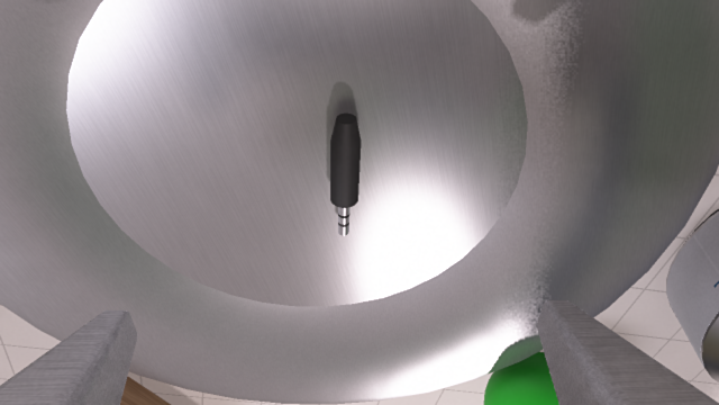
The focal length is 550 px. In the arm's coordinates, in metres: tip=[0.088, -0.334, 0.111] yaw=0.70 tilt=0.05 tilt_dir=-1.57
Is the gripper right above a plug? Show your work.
Plug: pixel (345, 168)
Spot straight below the gripper: (342, 203)
Offset right in the picture ≈ 0.001 m
Offset up in the picture ≈ 0.014 m
Picture right, in the arm's axes = (cos(yaw), sin(yaw)) = (cos(0.70), sin(0.70)) = (0.765, 0.644)
Picture up, in the arm's axes = (-sin(yaw), cos(yaw)) = (-0.644, 0.765)
Move = offset right · picture right + offset up · picture up = 0.001 · (0.765, 0.644) + 0.014 · (-0.644, 0.765) = (-0.008, 0.011) m
New position = tip + move = (0.088, -0.334) + (-0.008, 0.011) = (0.080, -0.323) m
Distance to move = √((-0.008)² + 0.011²) = 0.014 m
Lined up (within 0.02 m)? 0.014 < 0.02, so yes
